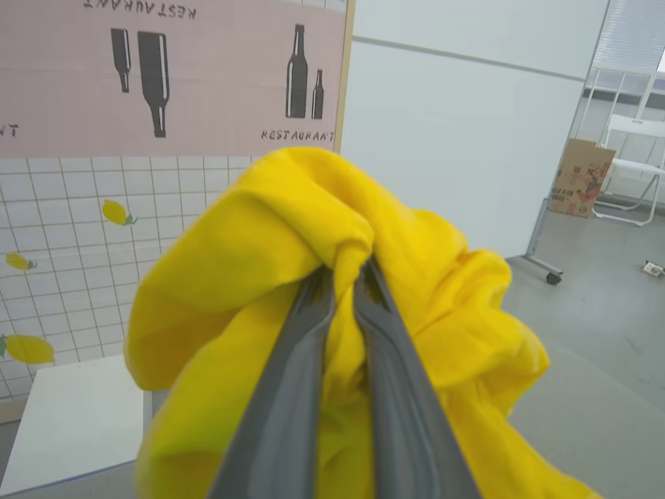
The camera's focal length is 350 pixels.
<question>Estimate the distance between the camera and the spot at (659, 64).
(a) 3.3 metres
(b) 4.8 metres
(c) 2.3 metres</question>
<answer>c</answer>
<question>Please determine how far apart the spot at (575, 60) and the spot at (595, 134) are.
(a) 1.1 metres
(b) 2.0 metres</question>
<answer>b</answer>
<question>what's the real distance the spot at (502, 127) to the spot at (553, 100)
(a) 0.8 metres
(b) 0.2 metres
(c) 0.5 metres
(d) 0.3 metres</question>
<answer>d</answer>
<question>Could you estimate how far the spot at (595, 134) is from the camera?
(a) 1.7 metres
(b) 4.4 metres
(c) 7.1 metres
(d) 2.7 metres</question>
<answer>d</answer>
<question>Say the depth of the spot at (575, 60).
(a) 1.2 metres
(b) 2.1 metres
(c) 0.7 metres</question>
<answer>a</answer>
